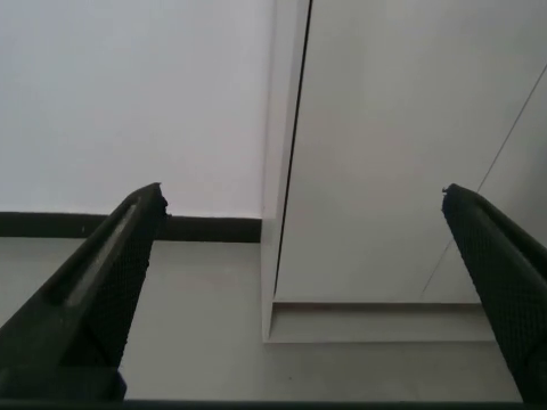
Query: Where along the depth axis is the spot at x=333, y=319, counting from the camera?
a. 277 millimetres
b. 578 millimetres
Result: b.
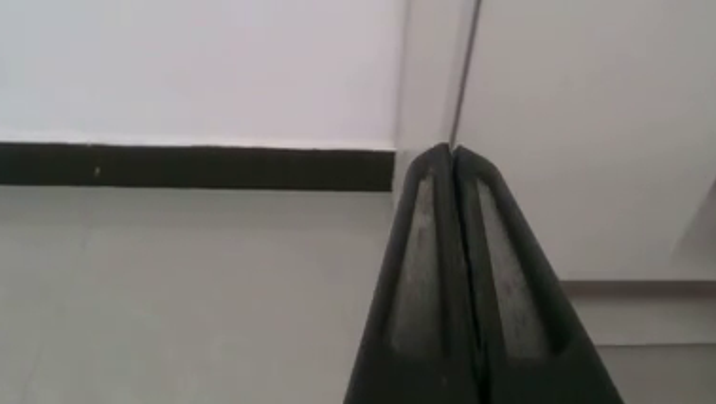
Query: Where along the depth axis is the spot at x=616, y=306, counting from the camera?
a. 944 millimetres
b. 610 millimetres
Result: b.
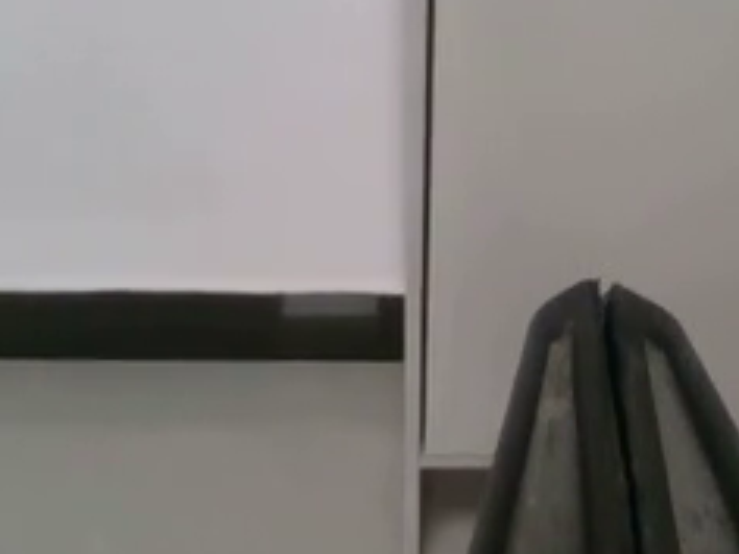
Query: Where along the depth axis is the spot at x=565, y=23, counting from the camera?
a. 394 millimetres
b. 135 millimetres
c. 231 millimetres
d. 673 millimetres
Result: a.
